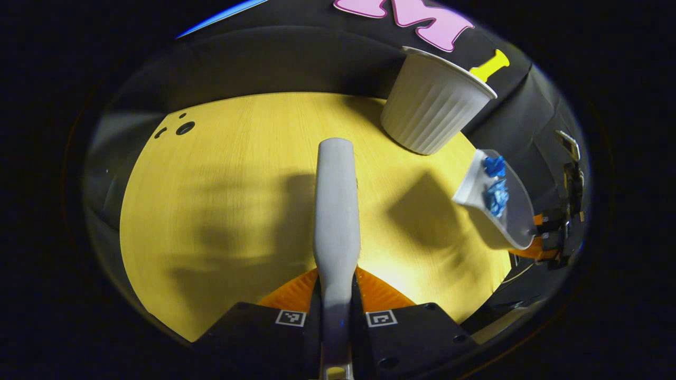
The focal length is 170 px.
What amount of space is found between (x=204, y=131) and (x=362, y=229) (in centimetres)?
36.2

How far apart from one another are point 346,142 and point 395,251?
18.5cm

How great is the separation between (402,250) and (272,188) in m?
0.218

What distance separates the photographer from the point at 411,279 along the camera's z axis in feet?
0.685

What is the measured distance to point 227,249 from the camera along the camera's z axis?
0.171 meters

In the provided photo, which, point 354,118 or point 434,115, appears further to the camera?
point 354,118

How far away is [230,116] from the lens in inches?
10.62

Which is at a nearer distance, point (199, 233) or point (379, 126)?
point (199, 233)

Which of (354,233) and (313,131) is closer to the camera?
(354,233)

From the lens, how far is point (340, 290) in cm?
9.8

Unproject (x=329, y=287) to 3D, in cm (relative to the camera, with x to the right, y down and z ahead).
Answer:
(-0.5, 7.4, 10.0)

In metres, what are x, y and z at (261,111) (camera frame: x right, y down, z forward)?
(-0.161, -0.198, 0.295)

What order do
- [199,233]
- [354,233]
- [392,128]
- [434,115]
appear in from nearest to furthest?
[354,233]
[199,233]
[434,115]
[392,128]

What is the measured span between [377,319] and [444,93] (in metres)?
0.329

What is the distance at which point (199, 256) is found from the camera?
0.153m

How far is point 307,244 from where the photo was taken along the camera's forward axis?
0.669ft

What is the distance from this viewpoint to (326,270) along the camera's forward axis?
10.7 cm

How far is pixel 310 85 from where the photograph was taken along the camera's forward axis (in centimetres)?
33.4

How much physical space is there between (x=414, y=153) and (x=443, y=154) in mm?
119

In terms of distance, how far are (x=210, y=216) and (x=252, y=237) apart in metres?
0.072

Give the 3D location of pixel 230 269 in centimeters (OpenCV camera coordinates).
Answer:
(-13.3, 10.8, 16.0)

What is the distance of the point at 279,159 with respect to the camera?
0.252m

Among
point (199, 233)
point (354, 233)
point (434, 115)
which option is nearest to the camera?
point (354, 233)
